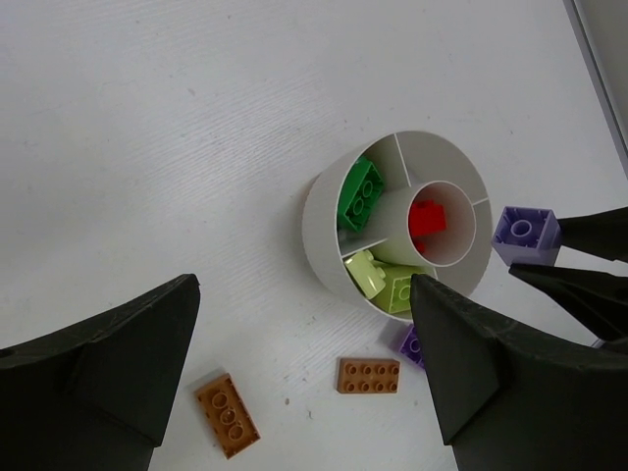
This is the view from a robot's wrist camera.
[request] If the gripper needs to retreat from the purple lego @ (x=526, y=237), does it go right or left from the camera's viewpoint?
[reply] left
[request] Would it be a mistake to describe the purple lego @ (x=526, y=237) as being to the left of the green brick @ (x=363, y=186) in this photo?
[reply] yes
